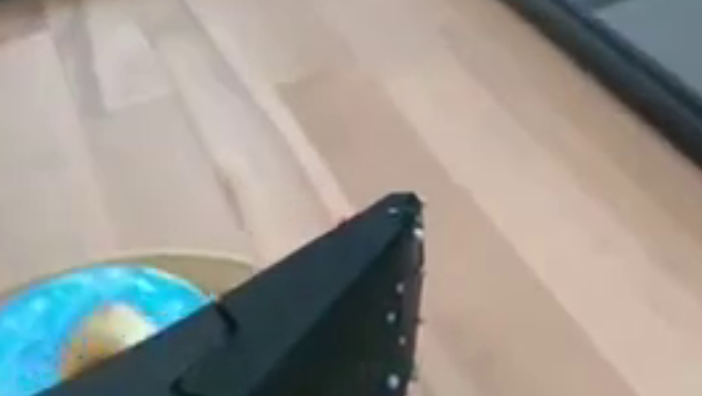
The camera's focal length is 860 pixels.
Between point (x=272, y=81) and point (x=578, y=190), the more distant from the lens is point (x=272, y=81).
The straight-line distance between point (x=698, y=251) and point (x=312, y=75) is 23 cm.
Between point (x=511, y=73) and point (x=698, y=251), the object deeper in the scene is point (x=511, y=73).
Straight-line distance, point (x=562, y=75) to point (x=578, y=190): 9 cm.
